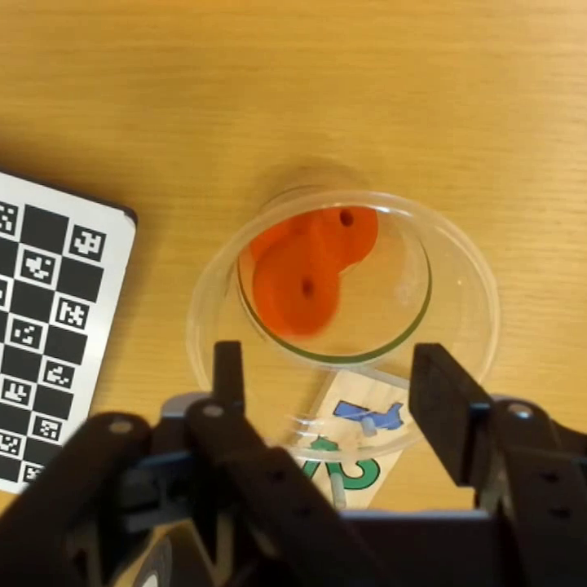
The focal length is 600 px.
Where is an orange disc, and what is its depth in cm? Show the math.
Pixel: (296, 270)
Endpoints: (295, 234), (295, 336)
Apparent size = 336 - 234 = 102 px
Real size ≈ 4.6 cm
Depth = focal length × real size / apparent size = 600 × 4.6 / 102 = 27.1 cm
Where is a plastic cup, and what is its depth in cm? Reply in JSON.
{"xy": [419, 290], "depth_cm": 29.4}
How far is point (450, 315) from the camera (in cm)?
29.9
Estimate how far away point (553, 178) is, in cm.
26.8
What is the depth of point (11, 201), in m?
0.264
